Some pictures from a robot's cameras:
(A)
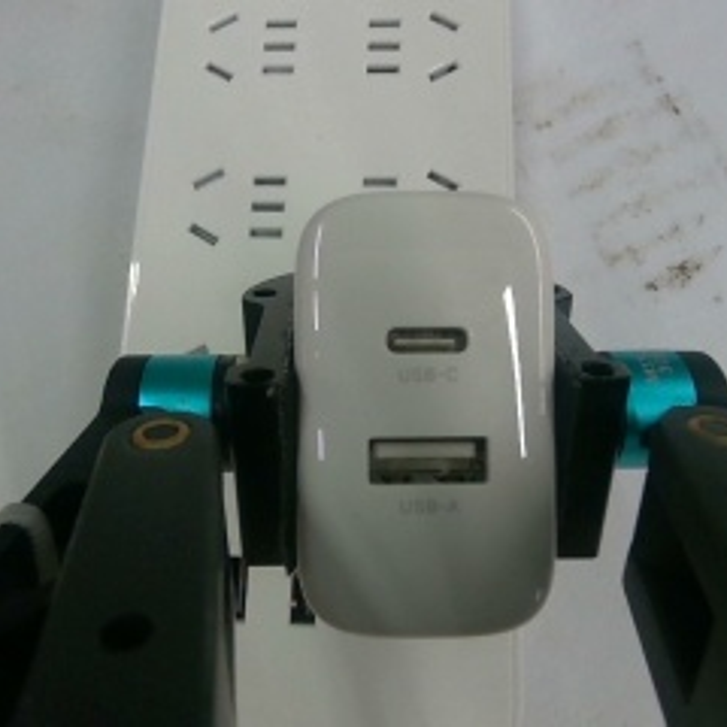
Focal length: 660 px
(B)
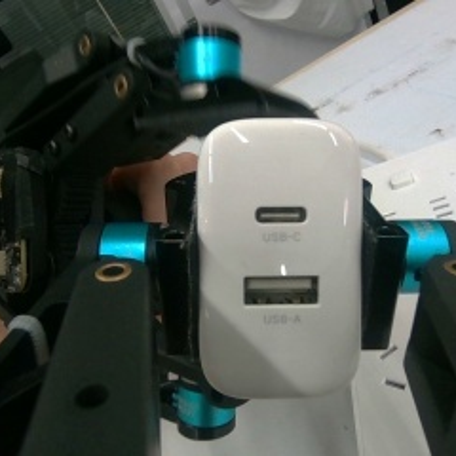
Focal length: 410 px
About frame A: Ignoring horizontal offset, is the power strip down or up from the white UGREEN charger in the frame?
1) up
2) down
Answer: 1) up
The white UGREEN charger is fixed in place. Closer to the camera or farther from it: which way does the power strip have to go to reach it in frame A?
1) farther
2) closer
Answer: 2) closer
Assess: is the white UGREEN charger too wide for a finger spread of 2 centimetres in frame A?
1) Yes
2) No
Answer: 1) Yes
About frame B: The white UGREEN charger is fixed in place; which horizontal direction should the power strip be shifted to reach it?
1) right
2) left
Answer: 2) left
